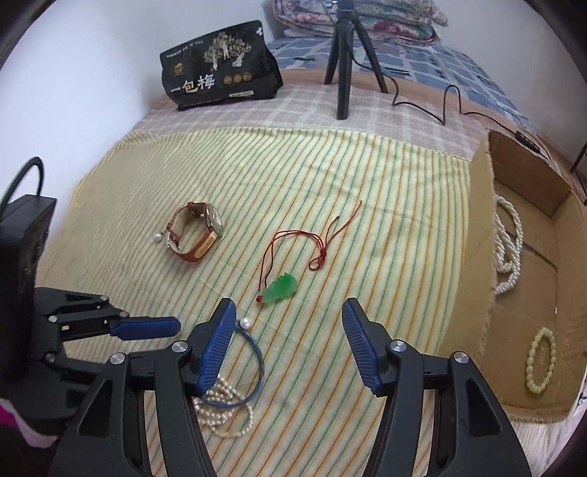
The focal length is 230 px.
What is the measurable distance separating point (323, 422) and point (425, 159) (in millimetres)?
272

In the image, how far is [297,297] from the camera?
0.165 metres

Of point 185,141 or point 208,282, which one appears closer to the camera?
point 208,282

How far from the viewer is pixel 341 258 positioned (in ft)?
0.571

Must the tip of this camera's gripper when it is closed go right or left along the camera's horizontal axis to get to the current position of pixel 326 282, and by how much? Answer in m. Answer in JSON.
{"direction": "right", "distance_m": 0.027}

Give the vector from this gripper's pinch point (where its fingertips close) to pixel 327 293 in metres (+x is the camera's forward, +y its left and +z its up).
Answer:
(0.033, -0.027, 0.000)

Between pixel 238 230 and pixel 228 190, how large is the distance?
0.056 metres

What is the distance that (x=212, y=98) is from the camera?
13.55 inches

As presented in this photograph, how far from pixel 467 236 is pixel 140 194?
1.264ft

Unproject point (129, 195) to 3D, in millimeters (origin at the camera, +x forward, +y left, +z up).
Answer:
(263, 231, 71)

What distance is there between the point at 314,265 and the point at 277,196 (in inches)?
3.15

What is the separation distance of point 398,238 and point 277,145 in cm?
17.6

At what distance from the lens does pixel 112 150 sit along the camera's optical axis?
34.5cm

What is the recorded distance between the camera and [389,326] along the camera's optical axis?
143mm

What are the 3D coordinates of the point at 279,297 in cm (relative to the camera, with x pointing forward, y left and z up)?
(16.6, 0.7, -4.0)

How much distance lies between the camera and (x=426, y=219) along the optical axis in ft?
0.578

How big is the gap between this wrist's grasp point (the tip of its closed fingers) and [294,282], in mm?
41

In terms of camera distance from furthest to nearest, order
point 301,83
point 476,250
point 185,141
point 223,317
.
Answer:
point 301,83 > point 185,141 > point 476,250 > point 223,317

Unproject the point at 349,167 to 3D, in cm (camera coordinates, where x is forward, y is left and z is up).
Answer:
(21.8, -6.2, 7.9)

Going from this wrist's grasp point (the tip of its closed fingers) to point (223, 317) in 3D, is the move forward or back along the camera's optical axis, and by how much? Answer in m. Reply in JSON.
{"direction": "back", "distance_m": 0.034}

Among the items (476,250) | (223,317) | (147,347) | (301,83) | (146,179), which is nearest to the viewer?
(223,317)

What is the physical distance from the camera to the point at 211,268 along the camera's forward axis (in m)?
0.189

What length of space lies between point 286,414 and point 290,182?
0.205 metres

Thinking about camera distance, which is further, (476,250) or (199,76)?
(199,76)

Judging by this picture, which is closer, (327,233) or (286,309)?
(286,309)

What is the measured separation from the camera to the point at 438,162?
0.676 feet

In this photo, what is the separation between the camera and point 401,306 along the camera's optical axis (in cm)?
14.7
